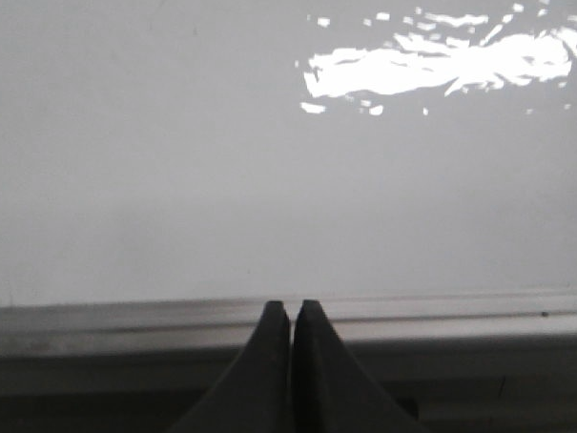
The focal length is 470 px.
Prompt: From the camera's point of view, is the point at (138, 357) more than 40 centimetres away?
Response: no

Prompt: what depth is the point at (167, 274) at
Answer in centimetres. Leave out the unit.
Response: 19.8

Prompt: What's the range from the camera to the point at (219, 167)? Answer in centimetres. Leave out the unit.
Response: 20.4

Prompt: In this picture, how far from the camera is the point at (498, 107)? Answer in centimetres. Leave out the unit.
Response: 20.4

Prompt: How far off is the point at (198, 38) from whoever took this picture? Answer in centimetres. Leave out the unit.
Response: 21.3

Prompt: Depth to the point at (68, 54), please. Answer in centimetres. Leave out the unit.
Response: 21.3

